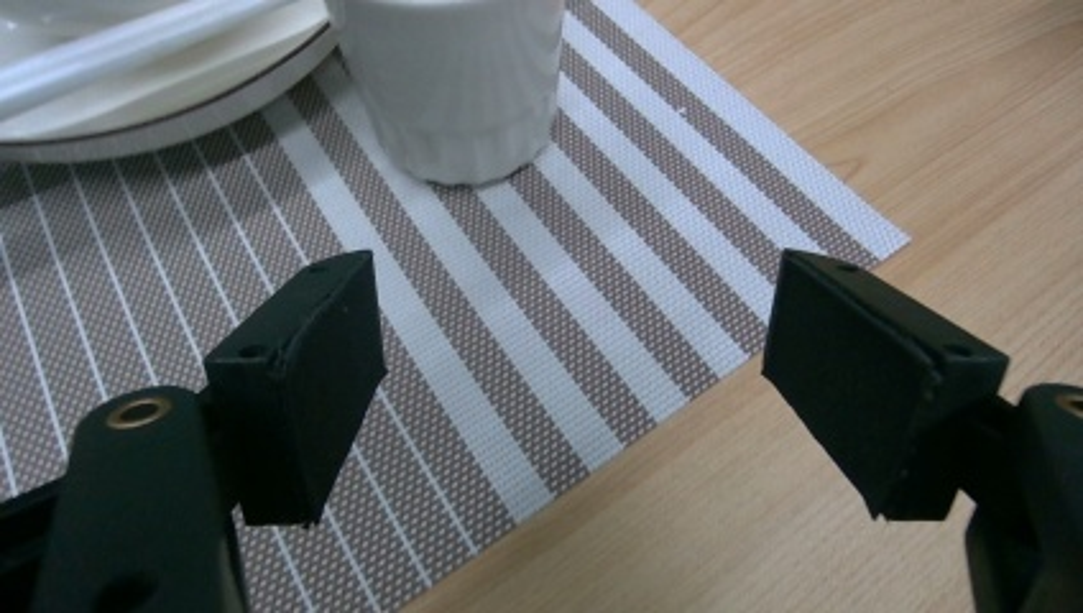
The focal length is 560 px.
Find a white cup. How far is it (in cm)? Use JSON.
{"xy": [453, 60], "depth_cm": 13.7}
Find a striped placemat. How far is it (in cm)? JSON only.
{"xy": [575, 279], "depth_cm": 17.0}
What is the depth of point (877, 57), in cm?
21.6
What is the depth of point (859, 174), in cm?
19.0
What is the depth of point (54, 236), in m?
0.17
